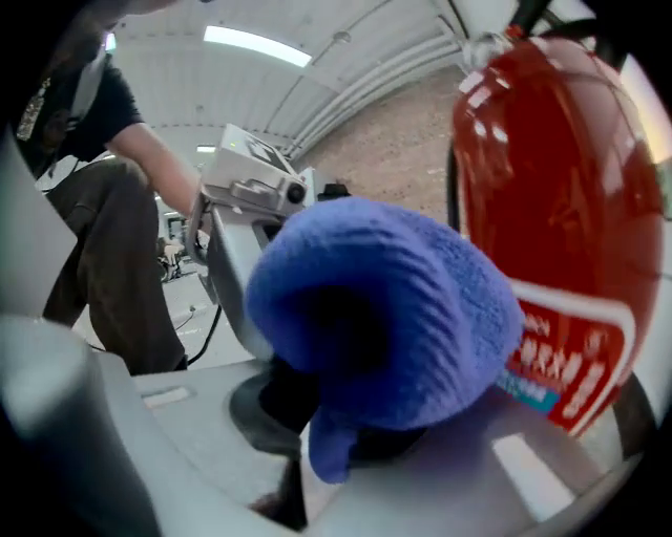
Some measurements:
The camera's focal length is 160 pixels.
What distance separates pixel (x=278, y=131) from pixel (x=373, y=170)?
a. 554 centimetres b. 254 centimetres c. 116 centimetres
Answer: b
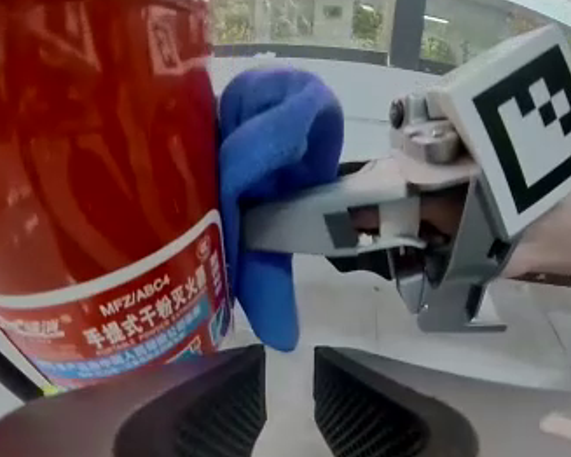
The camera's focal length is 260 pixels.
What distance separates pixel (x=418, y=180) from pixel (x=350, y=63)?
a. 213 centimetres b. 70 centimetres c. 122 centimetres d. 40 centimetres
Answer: d
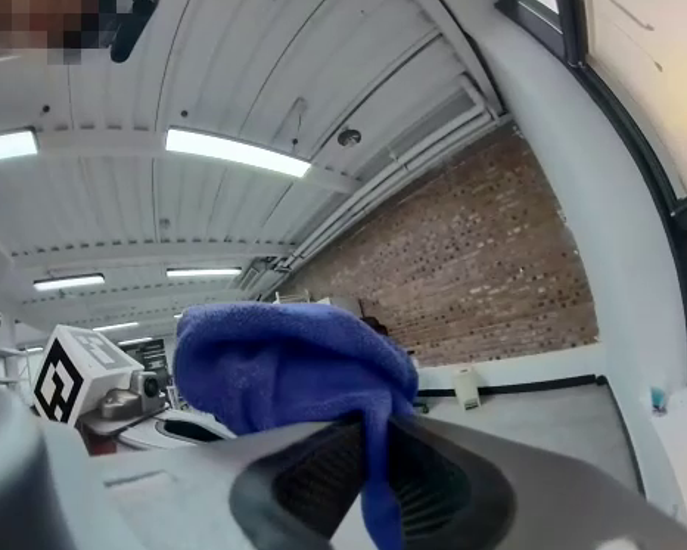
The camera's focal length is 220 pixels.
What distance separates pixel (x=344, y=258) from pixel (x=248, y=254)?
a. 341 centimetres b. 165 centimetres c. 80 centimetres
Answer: b
